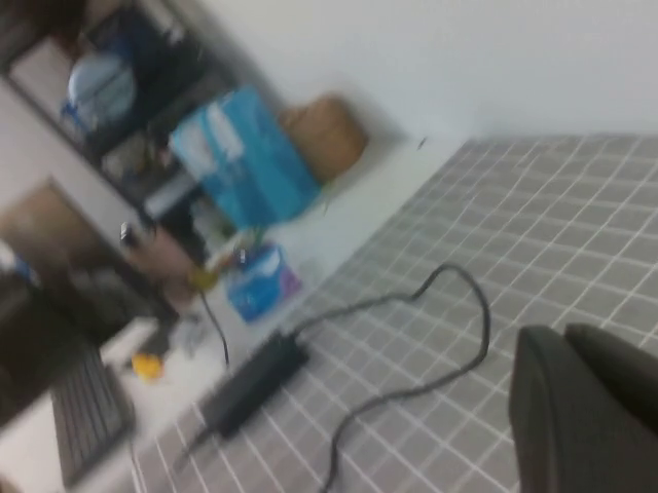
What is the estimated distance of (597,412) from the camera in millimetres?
76

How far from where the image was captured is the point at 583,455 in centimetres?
6.2

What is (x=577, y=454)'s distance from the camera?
0.062 metres

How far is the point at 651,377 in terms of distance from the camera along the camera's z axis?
3.45 inches

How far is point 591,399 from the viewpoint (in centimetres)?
8.0

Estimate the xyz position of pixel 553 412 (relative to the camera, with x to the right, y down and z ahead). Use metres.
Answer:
(0.028, 0.019, 0.076)

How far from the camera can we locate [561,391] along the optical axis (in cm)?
8.2

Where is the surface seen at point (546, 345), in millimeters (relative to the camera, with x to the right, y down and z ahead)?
(36, 15, 100)

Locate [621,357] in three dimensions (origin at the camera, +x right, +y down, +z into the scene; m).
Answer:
(0.045, 0.016, 0.094)

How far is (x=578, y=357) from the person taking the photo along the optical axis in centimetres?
9.6

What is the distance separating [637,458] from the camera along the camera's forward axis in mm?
62

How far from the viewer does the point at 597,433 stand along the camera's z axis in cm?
6.9
